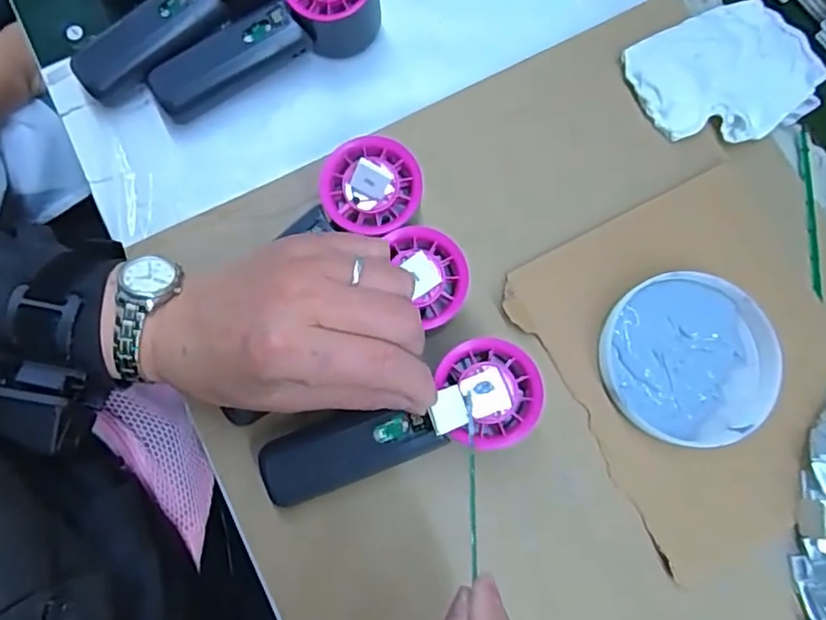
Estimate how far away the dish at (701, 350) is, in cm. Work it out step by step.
Endpoints: (597, 360), (783, 360)
True span ≈ 11.2 cm
Apparent span = 783 - 597 = 186 px
Focal length ≈ 610 px
Depth = focal length · true span / apparent span = 610 · 11.2 / 186 = 36.7 cm
